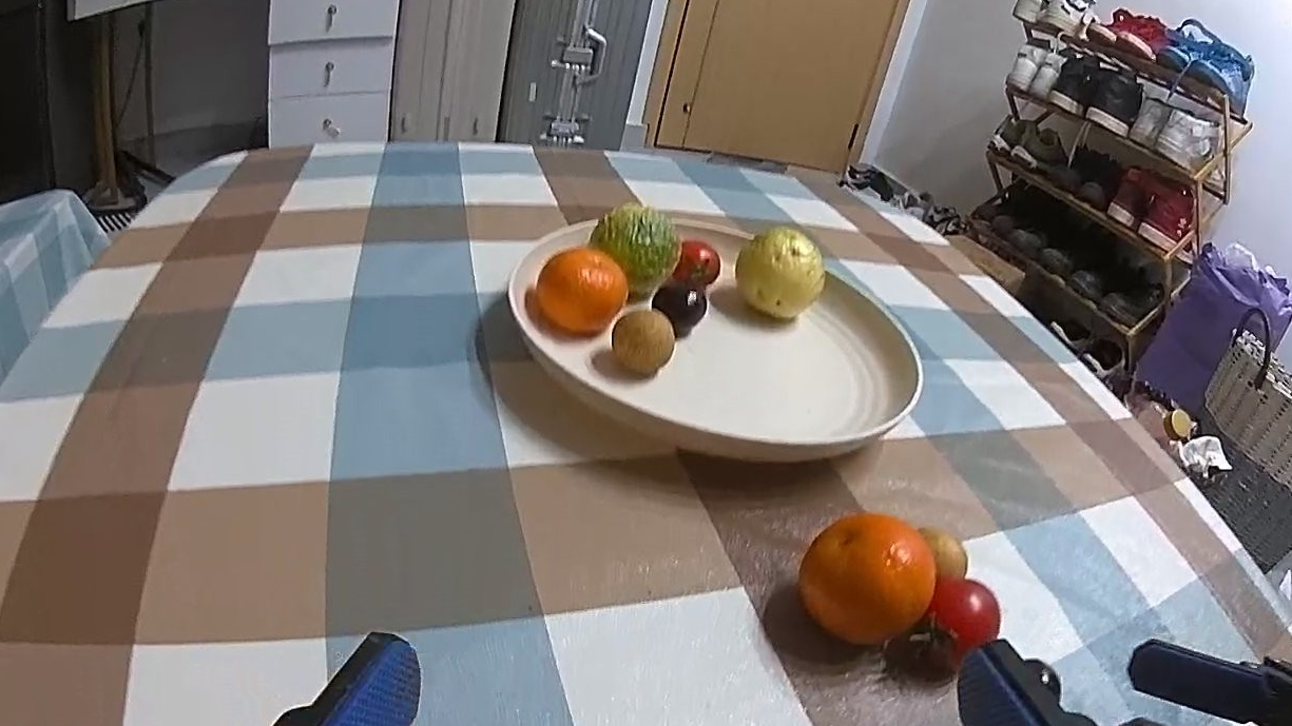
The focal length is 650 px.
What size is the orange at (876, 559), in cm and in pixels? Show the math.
Physical size ~ 4.0 cm
Edge pixels: (841, 637), (895, 518)
Size in pixels = sqrt((895 - 841)**2 + (637 - 518)**2) = 131 px
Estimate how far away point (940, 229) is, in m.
1.93
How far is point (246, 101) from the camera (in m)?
1.52
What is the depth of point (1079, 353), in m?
1.48
